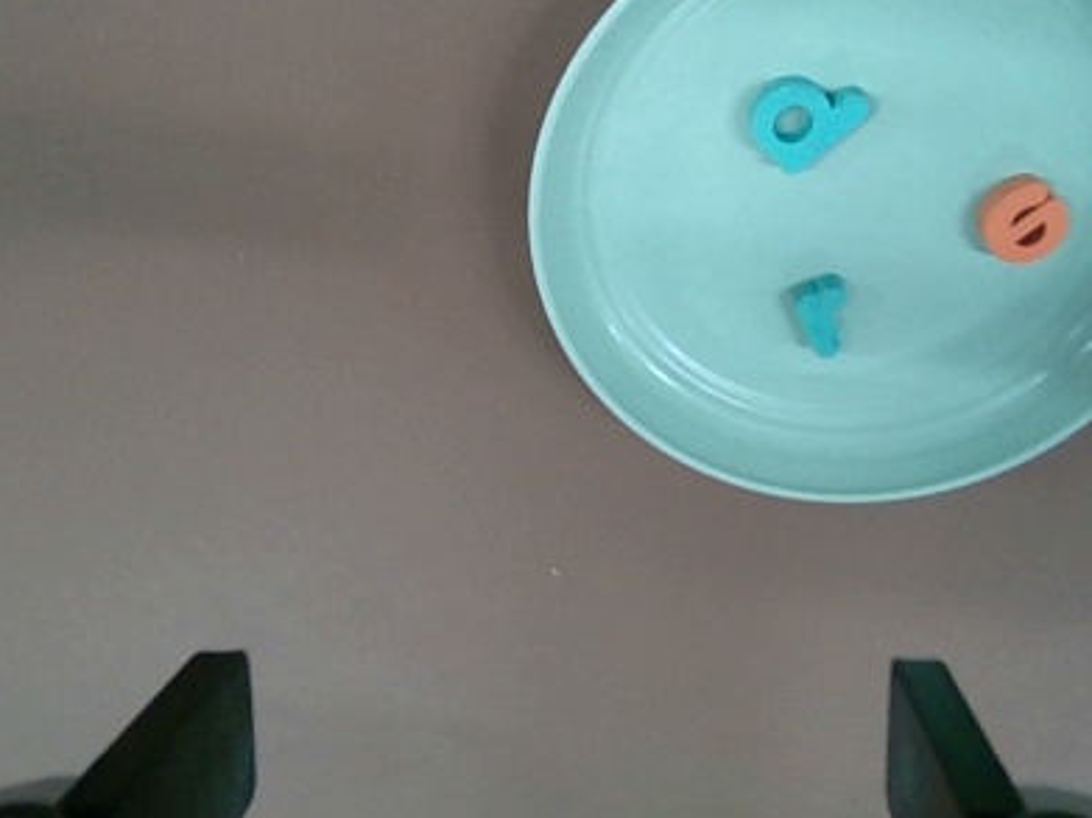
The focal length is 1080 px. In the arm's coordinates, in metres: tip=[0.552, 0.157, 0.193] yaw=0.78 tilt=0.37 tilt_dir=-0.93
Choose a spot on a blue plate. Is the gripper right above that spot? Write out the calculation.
Blue plate: at (1009, 34)
Going straight down, the gripper lands at: (641, 205)
Gap right in the picture ≈ 0.104 m
Gap up in the picture ≈ 0.052 m
Picture right, in the arm's axes = (cos(yaw), sin(yaw)) = (cos(0.78), sin(0.78)) = (0.711, 0.703)
Picture up, in the arm's axes = (-sin(yaw), cos(yaw)) = (-0.703, 0.711)
Move = gap right × picture right + gap up × picture up = 0.104 × (0.711, 0.703) + 0.052 × (-0.703, 0.711) = (0.037, 0.110) m
Target = tip + move = (0.552, 0.157) + (0.037, 0.110) = (0.589, 0.267) m
Length of the move = √(0.037² + 0.110²) = 0.116 m
Lined up (within 0.02 m)? 0.116 ≥ 0.02, so no
